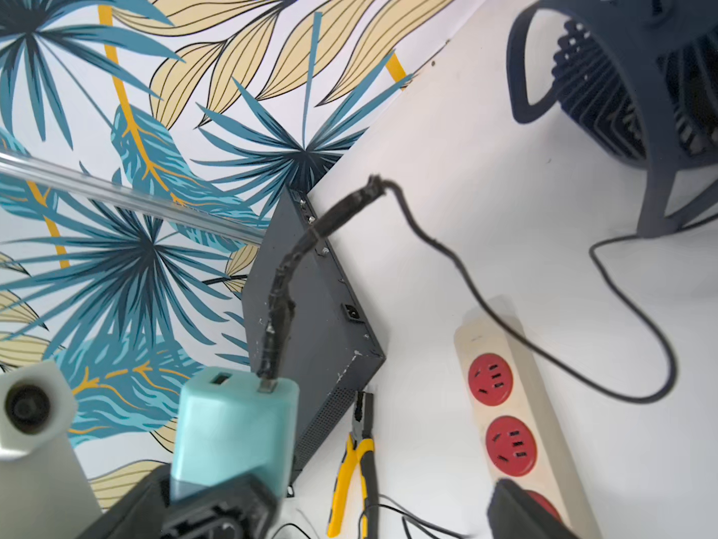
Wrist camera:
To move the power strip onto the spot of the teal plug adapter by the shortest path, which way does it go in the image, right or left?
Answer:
Left
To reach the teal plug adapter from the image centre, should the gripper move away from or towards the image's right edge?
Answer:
Away from
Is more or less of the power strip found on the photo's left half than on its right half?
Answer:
Less
